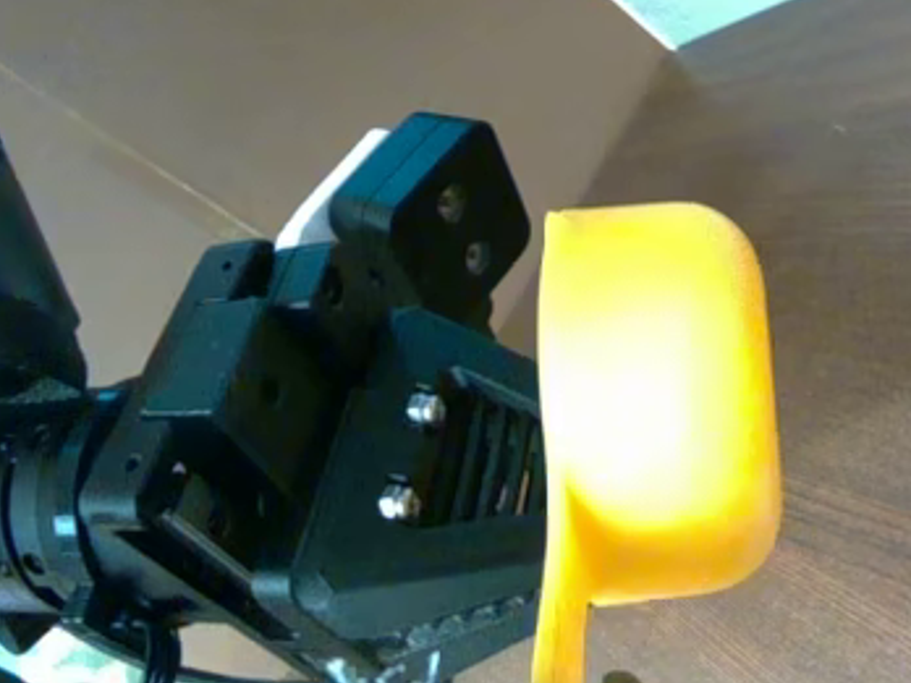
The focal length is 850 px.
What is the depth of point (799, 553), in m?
0.40
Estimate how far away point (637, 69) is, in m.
0.94
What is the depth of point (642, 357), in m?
0.11
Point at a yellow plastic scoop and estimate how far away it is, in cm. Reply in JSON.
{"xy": [655, 310], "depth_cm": 11.4}
